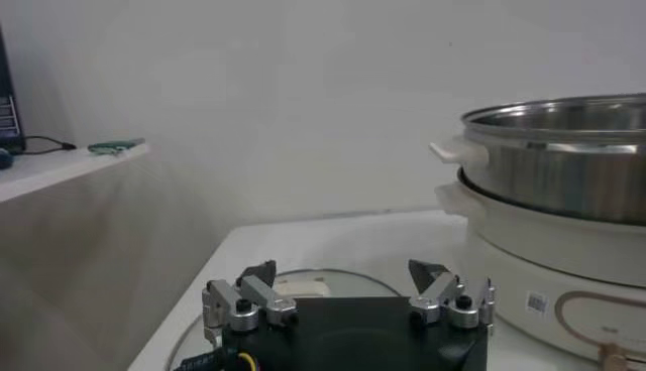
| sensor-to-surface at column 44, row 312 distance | 83 centimetres. |
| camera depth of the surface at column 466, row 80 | 63 centimetres. |
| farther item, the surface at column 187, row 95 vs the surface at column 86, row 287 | The surface at column 86, row 287. |
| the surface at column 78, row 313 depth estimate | 83 centimetres. |
